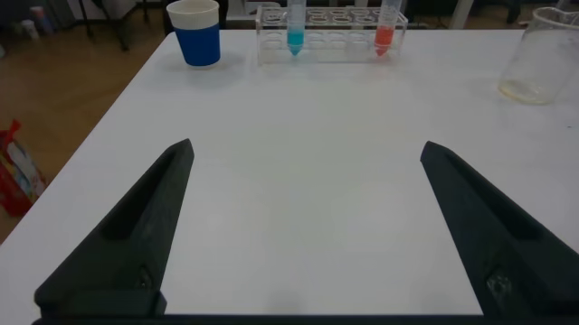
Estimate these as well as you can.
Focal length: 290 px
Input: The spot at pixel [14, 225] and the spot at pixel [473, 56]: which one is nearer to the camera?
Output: The spot at pixel [473, 56]
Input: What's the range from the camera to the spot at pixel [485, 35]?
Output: About 60 centimeters
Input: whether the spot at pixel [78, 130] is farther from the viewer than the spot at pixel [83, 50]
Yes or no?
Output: No
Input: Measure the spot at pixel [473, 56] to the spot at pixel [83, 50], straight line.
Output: About 271 centimeters
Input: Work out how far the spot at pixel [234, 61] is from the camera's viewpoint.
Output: About 51 centimeters
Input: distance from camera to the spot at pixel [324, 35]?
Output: About 55 centimeters
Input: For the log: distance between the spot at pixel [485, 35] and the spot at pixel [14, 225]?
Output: About 159 centimeters
